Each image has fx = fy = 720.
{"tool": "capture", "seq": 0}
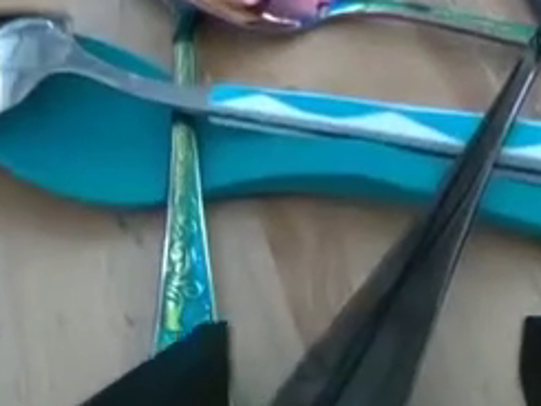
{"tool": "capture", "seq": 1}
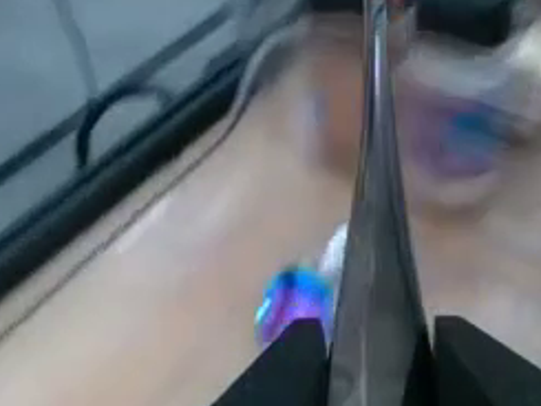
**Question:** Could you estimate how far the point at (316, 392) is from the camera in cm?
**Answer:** ~8.0 cm

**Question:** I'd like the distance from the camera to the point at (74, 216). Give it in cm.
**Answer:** ~37.1 cm

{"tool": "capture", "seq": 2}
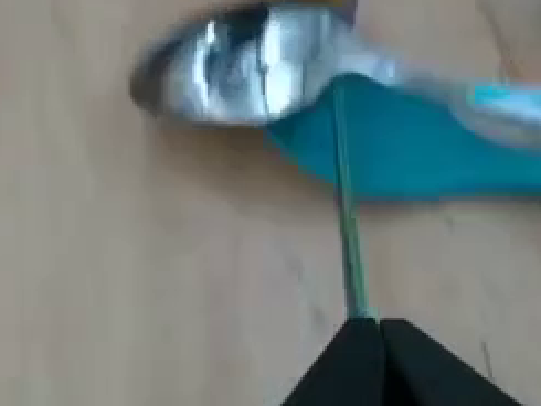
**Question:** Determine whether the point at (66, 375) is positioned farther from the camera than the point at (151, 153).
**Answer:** Nope

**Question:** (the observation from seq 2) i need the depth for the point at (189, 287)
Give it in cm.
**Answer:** ~16.4 cm

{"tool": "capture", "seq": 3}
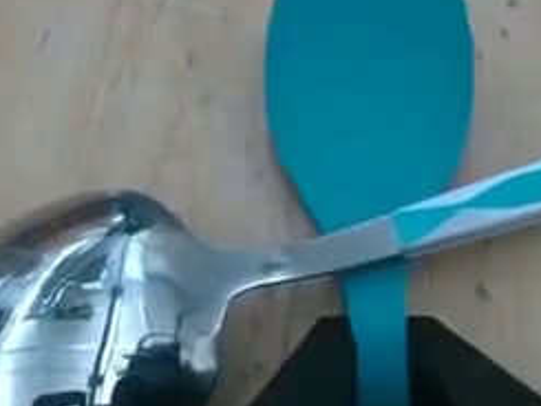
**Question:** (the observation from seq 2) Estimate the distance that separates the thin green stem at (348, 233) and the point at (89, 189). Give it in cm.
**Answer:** ~6.7 cm

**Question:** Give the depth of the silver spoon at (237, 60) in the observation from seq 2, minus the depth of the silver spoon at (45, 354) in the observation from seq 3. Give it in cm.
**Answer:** 9.0 cm

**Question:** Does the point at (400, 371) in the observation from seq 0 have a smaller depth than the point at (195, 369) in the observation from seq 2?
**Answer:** Yep

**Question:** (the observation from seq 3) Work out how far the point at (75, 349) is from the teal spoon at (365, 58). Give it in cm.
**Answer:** ~5.0 cm

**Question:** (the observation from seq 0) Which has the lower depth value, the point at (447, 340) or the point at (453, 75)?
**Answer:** The point at (447, 340)

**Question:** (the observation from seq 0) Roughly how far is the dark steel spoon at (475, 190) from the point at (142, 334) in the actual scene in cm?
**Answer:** ~6.4 cm

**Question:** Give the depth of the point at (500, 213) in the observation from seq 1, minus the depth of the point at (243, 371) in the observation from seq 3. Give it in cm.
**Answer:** 26.0 cm

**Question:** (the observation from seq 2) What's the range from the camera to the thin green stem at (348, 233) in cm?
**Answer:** ~16.2 cm

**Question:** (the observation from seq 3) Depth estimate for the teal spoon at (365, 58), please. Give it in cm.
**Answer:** ~9.2 cm

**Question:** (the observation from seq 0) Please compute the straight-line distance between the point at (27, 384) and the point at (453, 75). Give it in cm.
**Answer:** ~10.4 cm

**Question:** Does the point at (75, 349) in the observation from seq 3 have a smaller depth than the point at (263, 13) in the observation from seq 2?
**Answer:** Yep

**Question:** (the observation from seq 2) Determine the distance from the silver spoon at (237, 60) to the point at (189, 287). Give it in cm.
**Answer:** ~5.5 cm

